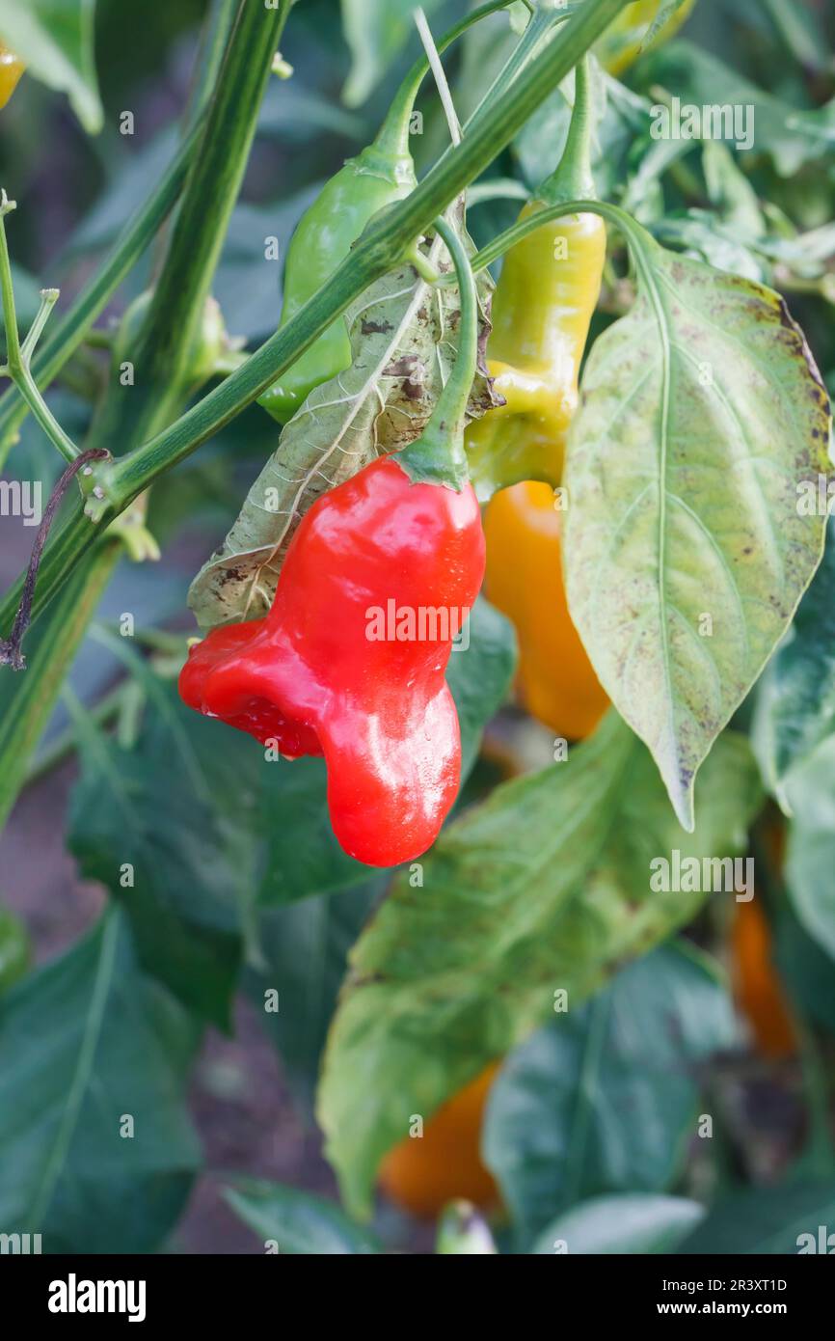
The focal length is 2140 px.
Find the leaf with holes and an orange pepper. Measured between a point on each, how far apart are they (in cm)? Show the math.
Leaf with holes: at (342, 432), depth ≈ 29.1 cm
Orange pepper: at (540, 609), depth ≈ 38.7 cm
Gap in the image plane ≈ 3.9 cm
Depth gap = 38.7 - 29.1 = 9.6 cm
Total distance = sqrt(gap in the image plane^2 + depth gap^2) = sqrt(3.9^2 + 9.6^2) = 10.4 cm
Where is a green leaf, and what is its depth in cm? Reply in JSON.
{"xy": [511, 929], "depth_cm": 42.2}
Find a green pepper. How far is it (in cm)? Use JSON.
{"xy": [329, 250], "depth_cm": 29.4}
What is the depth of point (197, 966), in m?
0.427
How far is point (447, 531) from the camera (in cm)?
28.3
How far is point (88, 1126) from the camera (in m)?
0.459
